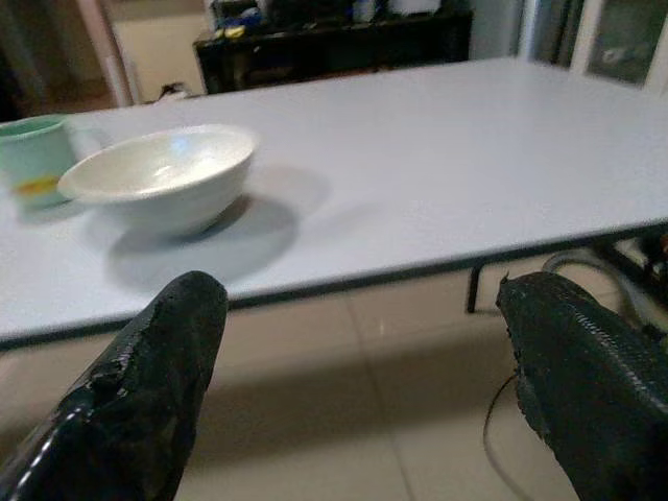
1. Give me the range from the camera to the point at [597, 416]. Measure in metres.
It's about 0.066 metres away.
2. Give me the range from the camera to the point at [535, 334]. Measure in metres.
It's about 0.083 metres away.
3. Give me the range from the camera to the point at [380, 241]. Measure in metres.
It's about 0.350 metres away.
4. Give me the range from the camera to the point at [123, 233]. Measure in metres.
It's about 0.389 metres away.
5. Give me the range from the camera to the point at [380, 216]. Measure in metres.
It's about 0.384 metres away.
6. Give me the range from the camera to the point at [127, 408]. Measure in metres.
It's about 0.060 metres away.
